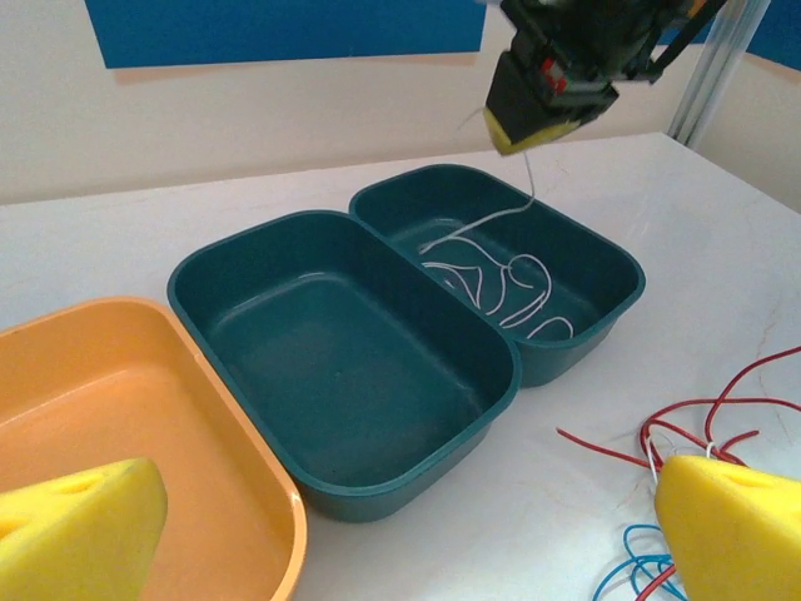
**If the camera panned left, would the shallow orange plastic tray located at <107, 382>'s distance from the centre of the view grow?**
No

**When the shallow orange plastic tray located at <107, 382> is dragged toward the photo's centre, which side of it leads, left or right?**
Right

